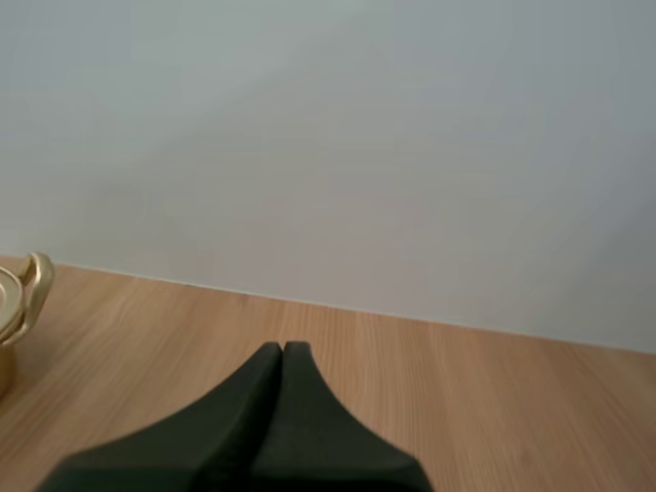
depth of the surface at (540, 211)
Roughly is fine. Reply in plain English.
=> Along the camera's viewing axis, the surface at (540, 211) is 39 centimeters out.
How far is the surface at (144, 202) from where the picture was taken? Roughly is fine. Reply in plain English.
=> The distance from the camera to the surface at (144, 202) comes out to 43 centimeters.
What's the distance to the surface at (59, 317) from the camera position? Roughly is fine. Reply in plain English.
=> The surface at (59, 317) is at a depth of 39 centimeters.
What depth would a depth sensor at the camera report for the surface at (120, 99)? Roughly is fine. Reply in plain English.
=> In camera coordinates, the surface at (120, 99) has a depth of 38 centimeters.
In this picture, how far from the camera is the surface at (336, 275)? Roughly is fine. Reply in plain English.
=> Judging by eye, the surface at (336, 275) is 45 centimeters from the camera.
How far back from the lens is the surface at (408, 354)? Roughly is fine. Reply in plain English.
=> From where the picture was taken, the surface at (408, 354) is about 41 centimeters away.
